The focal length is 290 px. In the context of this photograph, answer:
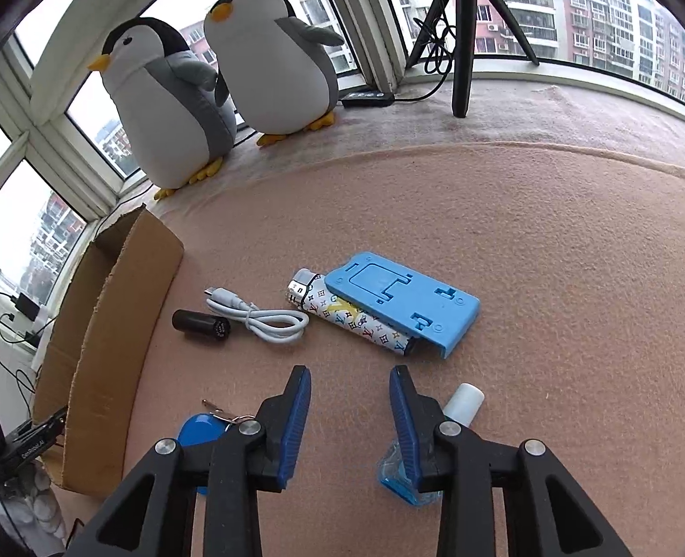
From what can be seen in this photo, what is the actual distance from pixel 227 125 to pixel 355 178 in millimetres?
238

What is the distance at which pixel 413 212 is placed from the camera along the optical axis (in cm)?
18.4

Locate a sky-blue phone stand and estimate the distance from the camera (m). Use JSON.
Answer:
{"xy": [403, 302], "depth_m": 0.135}

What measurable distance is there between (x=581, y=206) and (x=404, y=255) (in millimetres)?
134

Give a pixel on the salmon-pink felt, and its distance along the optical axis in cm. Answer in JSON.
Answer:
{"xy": [534, 255], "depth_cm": 13.7}

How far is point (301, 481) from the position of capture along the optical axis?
0.115 m

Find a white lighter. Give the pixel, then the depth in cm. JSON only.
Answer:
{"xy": [348, 318], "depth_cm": 14.4}

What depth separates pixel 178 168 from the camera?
33.8 cm

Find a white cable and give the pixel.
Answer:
(259, 318)

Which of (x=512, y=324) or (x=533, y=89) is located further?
(x=533, y=89)

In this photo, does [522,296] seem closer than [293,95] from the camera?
Yes

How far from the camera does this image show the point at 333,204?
215 millimetres

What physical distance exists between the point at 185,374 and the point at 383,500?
156 mm

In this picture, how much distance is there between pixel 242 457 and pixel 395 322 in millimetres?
89

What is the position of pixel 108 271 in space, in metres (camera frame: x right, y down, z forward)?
(-0.314, -0.016, 0.291)

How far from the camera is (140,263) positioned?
20.1 cm

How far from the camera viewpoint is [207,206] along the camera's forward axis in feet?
0.963

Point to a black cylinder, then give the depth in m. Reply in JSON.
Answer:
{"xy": [201, 326], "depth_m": 0.176}

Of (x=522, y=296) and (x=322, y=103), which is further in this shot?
(x=322, y=103)

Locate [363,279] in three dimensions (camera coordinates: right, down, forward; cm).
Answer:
(1.1, 0.1, 15.1)

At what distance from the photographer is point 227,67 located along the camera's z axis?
246mm

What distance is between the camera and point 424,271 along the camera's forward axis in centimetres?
15.7

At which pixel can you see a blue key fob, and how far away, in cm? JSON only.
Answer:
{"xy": [201, 430], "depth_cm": 13.2}
